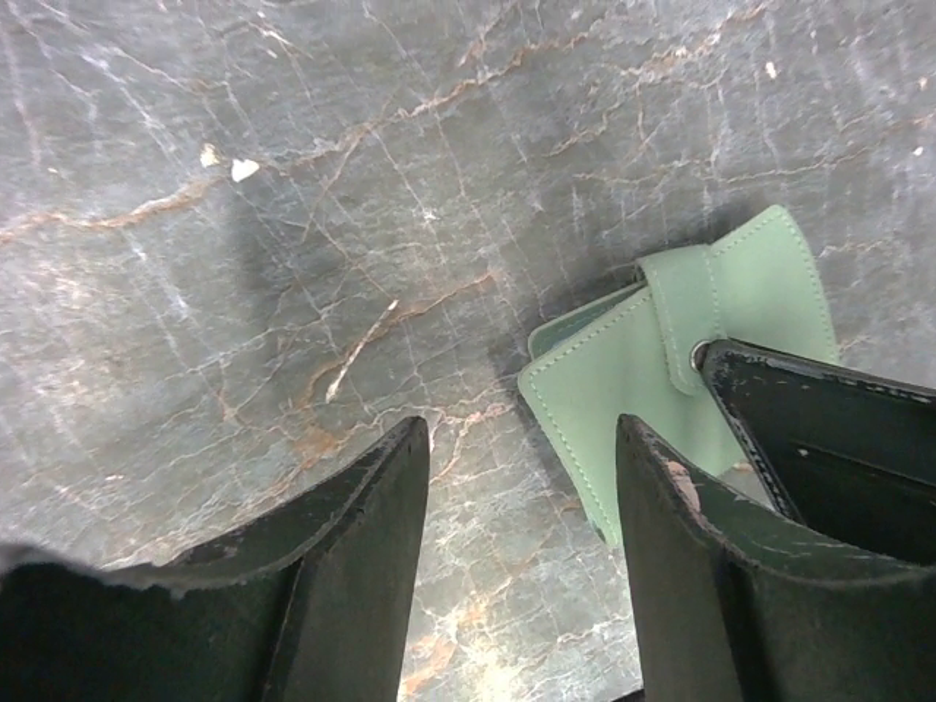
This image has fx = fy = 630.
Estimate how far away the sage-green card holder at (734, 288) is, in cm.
20.2
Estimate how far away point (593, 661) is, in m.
0.236
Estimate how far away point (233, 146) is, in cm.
14.8
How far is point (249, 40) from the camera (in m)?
0.144
